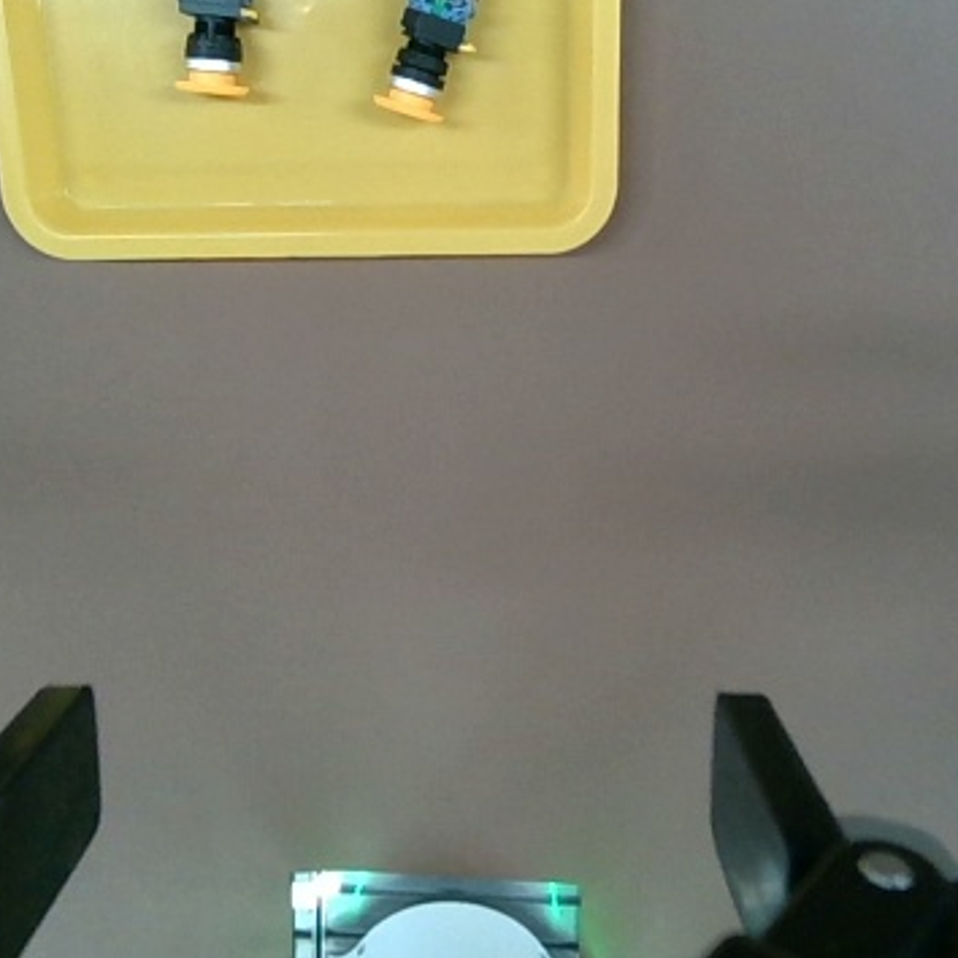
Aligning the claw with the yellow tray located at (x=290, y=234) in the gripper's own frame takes 3.6 in to the left and 2.6 in up.
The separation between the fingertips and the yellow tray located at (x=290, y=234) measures 17.2 in.
